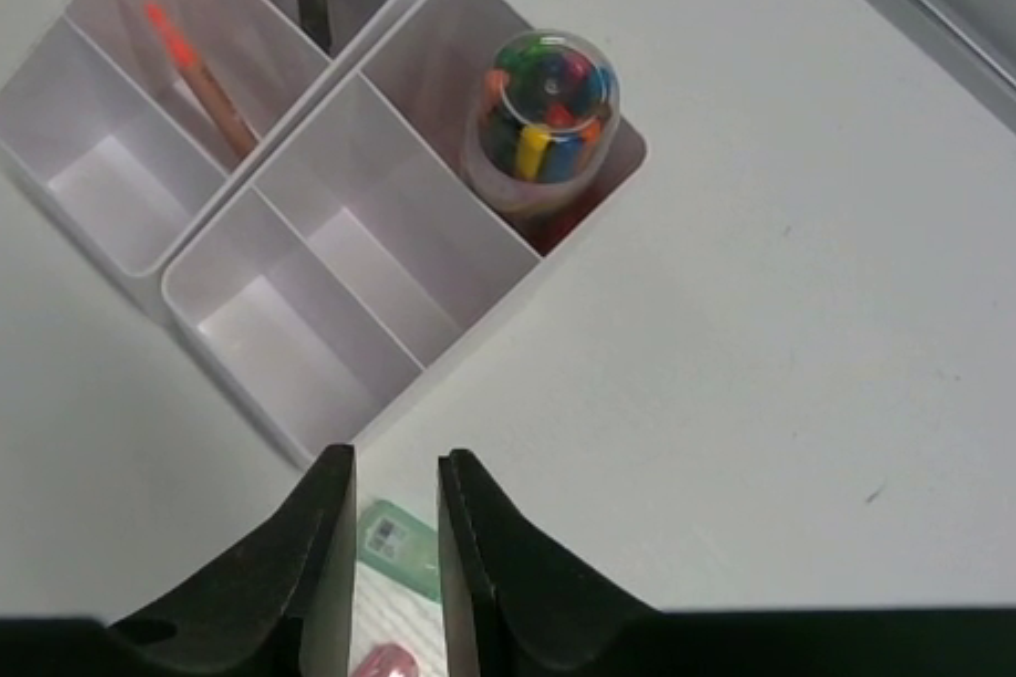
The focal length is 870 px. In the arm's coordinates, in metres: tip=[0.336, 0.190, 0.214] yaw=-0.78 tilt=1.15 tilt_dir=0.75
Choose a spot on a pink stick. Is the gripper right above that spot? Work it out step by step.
Pink stick: at (195, 78)
Spot straight below the gripper: (346, 547)
Gap right in the picture ≈ -0.066 m
Gap up in the picture ≈ 0.179 m
Picture right, in the arm's axes = (cos(yaw), sin(yaw)) = (cos(-0.78), sin(-0.78)) = (0.711, -0.703)
Picture up, in the arm's axes = (-sin(yaw), cos(yaw)) = (0.703, 0.711)
Move = gap right · picture right + gap up · picture up = -0.066 · (0.711, -0.703) + 0.179 · (0.703, 0.711) = (0.079, 0.174) m
New position = tip + move = (0.336, 0.190) + (0.079, 0.174) = (0.415, 0.364) m
Distance to move = √(0.079² + 0.174²) = 0.191 m
Lined up (within 0.02 m)? 0.191 ≥ 0.02, so no
